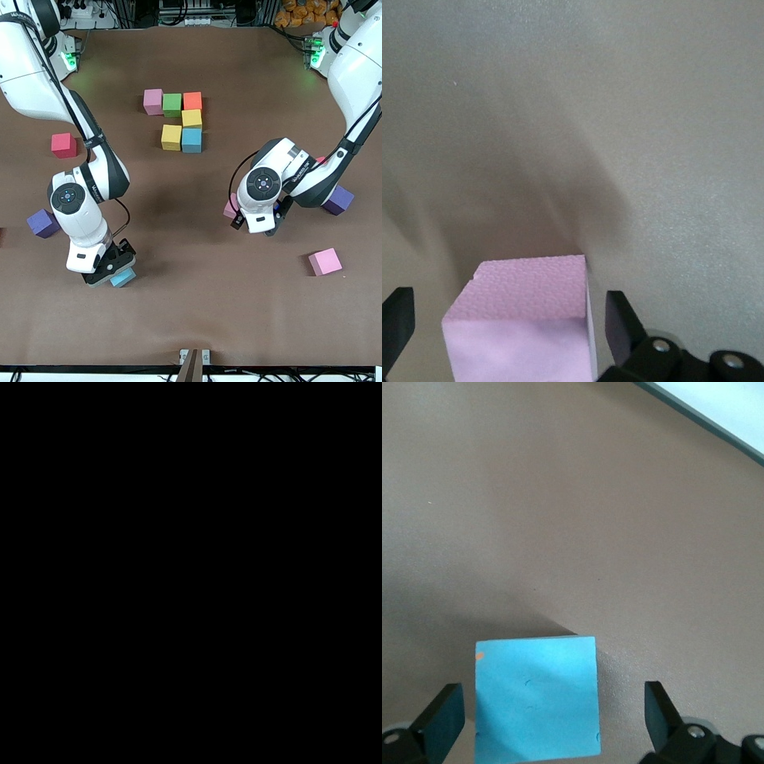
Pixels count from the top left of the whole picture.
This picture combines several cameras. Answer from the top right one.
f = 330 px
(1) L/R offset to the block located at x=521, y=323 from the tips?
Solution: Roughly 7 mm right for the block located at x=521, y=323.
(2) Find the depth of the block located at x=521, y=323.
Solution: Its depth is about 129 mm.
